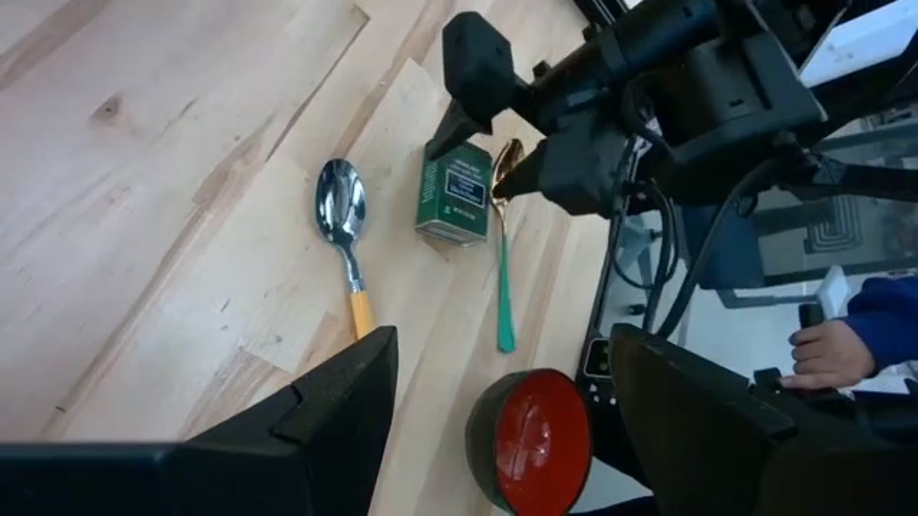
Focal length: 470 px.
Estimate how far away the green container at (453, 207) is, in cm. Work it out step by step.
Physical span ≈ 5.9 cm
Edge pixels: (420, 190), (488, 196)
Span in the image = √((488 - 420)² + (196 - 190)²) = 68 px
Depth = focal length × physical span / span in the image = 470 × 5.9 / 68 = 40.8 cm
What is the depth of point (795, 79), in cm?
22.2
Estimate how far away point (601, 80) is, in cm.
28.5
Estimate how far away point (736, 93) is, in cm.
22.9
